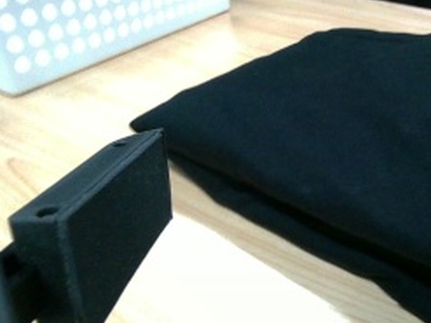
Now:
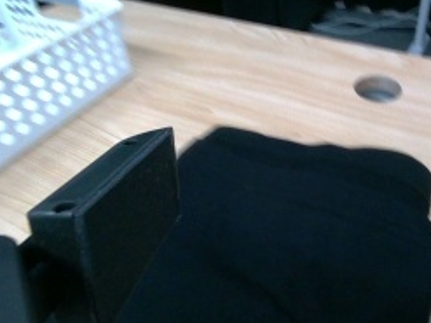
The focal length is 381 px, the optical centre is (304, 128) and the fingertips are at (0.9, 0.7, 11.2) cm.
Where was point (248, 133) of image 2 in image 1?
[361, 31]
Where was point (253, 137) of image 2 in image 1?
[368, 32]
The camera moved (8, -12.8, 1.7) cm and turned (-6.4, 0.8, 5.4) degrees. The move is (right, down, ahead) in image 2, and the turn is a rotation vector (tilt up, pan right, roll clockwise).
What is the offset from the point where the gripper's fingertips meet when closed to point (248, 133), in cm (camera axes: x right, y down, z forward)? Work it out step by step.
In image 1: (361, 31)
Lens distortion: small
Without the rotation = (361, 31) rotated by (6.4, -0.8, -5.4) degrees = (346, -20)
Parallax in y = -20 − 133 = -153 px
Pixels from centre = -20 − 128 = -148 px
Depth = (focal length × move down − pixels from centre × move ahead) / parallax = (381 × (-12.8) − (-148) × 1.7) / (-153) = (-4876.8 − (-251.6)) / (-153) = -4625.2 / (-153) = 30.2 cm
Right of the camera = (x − centre x) × depth / focal length = (248 − 304) × 30.2 / 381 = -4.4 cm
Down from the camera = (y − centre y) × depth / focal length = (133 − 128) × 30.2 / 381 = 0.4 cm
From the fingertips = (right, down, depth) − fingertips = (-4.4, 0.4, 30.2) − (0.9, 0.7, 11.2) = (-5.3, -0.3, 19.0) cm
Would the fingertips close on that exact spot? no
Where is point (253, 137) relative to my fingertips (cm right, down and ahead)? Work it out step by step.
In image 1: (368, 32)
Lens distortion: small
Without the rotation = (368, 32) rotated by (6.4, -0.8, -5.4) degrees = (353, -20)
Parallax in y = -20 − 137 = -157 px
Pixels from centre = -20 − 128 = -148 px
Depth = (focal length × move down − pixels from centre × move ahead) / parallax = (381 × (-12.8) − (-148) × 1.7) / (-157) = (-4876.8 − (-251.6)) / (-157) = -4625.2 / (-157) = 29.5 cm
Right of the camera = (x − centre x) × depth / focal length = (253 − 304) × 29.5 / 381 = -3.9 cm
Down from the camera = (y − centre y) × depth / focal length = (137 − 128) × 29.5 / 381 = 0.7 cm
From the fingertips = (right, down, depth) − fingertips = (-3.9, 0.7, 29.5) − (0.9, 0.7, 11.2) = (-4.8, 0.0, 18.3) cm
Would the fingertips close on that exact spot? no
